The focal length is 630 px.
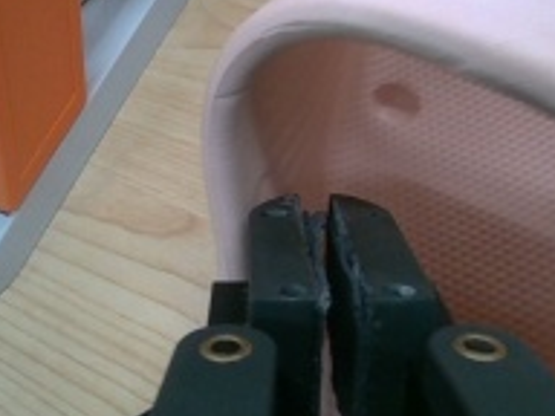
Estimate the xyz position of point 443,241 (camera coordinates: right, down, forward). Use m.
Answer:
(0.034, 0.007, 0.129)

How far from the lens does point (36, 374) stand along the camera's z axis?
0.495ft

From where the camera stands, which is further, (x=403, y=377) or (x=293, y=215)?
(x=293, y=215)

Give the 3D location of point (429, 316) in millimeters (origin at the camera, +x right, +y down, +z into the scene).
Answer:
(19, 13, 77)

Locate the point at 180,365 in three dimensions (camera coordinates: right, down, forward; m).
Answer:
(-0.010, 0.017, 0.068)

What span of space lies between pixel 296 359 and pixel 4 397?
104 mm

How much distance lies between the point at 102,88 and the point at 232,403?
13.0 cm

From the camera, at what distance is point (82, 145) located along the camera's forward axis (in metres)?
0.172

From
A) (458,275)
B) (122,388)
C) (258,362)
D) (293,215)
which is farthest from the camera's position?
(122,388)

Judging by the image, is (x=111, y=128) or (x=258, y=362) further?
(x=111, y=128)

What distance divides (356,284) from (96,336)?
9.2 cm

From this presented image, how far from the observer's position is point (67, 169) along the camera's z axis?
169 millimetres

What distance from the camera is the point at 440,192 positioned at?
134 millimetres

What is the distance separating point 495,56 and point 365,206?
4.1 cm

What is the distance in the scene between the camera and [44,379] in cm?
15.0

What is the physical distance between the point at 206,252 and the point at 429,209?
0.056 metres

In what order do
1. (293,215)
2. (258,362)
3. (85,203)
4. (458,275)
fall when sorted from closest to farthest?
(258,362)
(293,215)
(458,275)
(85,203)

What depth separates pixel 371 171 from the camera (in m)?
0.138

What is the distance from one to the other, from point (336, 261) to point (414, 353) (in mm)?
20

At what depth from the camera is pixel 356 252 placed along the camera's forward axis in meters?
0.088

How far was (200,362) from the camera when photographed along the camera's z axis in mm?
68

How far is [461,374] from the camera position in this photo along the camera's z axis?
0.067 metres

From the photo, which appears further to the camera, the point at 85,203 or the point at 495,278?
the point at 85,203
